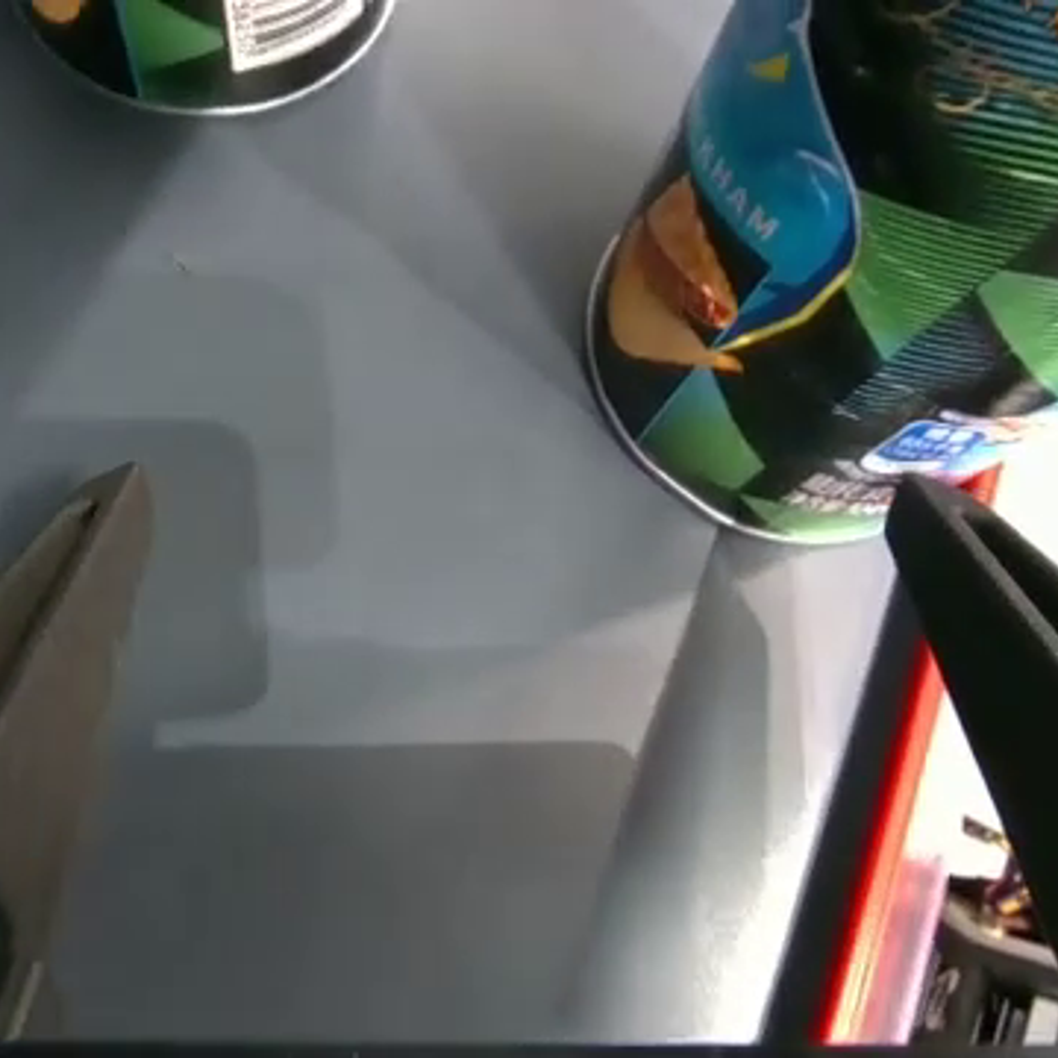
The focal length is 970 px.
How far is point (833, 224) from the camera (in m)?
0.107
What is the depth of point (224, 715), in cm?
14.6
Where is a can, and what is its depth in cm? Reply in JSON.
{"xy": [192, 57], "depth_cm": 15.5}
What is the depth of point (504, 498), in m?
0.161
